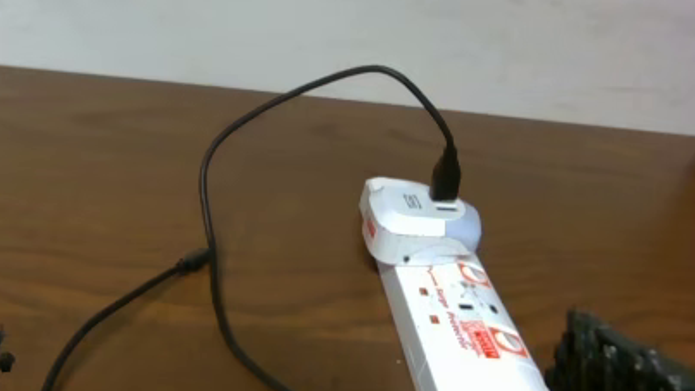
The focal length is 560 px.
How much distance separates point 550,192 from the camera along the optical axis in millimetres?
538

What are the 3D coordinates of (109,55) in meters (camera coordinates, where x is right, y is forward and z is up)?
(-0.254, 0.563, 0.150)

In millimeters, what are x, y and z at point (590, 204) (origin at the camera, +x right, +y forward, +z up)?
(211, 532, -7)

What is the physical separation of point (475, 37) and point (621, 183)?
207 mm

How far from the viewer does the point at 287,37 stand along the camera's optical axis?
587 mm

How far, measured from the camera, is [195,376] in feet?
0.941

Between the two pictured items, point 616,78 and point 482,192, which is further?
point 616,78

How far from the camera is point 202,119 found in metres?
0.529

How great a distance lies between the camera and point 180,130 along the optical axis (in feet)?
1.655

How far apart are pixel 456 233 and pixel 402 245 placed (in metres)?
0.034

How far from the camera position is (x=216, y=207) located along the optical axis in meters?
0.415

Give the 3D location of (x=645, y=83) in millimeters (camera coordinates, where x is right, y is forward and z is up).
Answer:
(336, 688, 129)

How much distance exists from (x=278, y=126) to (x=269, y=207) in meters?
0.143

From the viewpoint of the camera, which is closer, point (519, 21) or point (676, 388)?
point (676, 388)

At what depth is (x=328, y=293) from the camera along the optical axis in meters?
0.358

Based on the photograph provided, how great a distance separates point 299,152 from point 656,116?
0.458 metres

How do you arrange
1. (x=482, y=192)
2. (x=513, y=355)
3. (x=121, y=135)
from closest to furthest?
(x=513, y=355), (x=121, y=135), (x=482, y=192)

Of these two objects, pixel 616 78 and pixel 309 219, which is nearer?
pixel 309 219

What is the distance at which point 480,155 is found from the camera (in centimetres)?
57.8

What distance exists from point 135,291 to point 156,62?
33.4 cm

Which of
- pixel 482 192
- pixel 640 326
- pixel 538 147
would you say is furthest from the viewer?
pixel 538 147

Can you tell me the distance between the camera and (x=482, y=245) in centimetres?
44.6

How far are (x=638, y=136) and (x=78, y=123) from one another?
24.20 inches
